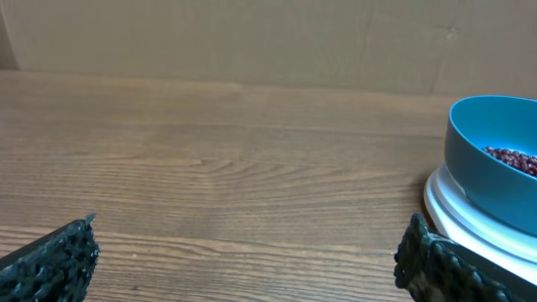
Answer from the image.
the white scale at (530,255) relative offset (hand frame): 22.7 cm to the right / 13.8 cm down / 11.6 cm forward
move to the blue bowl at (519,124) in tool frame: 29.6 cm to the right / 8.3 cm down / 24.8 cm forward
